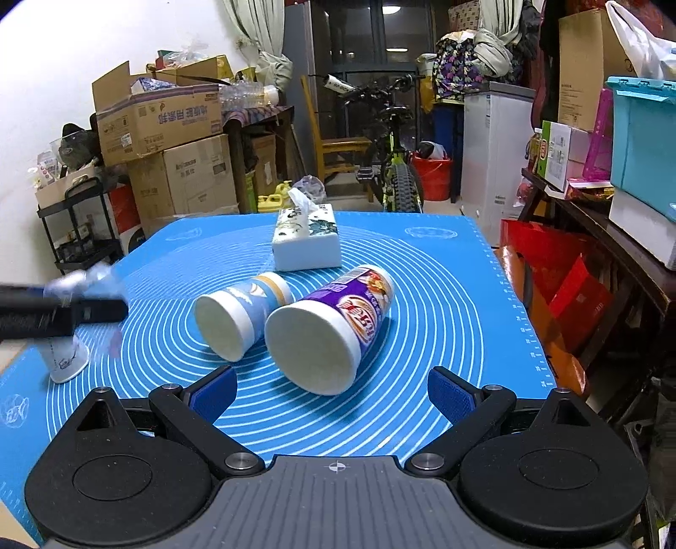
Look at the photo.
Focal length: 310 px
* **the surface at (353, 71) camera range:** 247 cm.
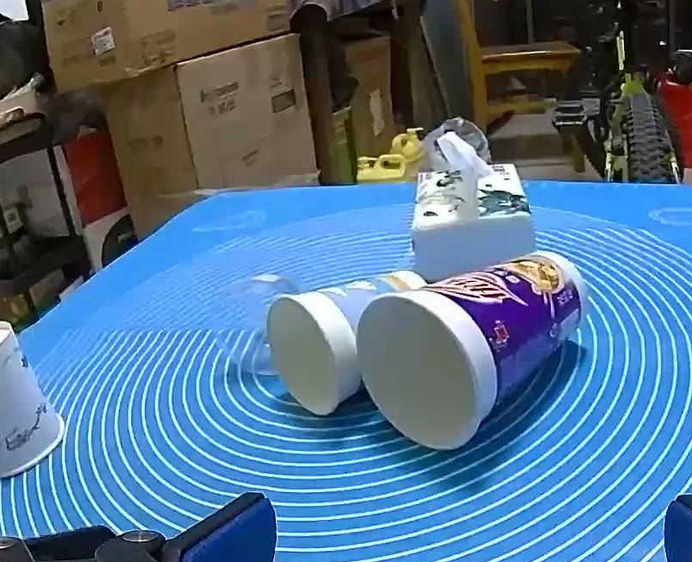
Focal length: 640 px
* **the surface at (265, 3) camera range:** 132 cm.
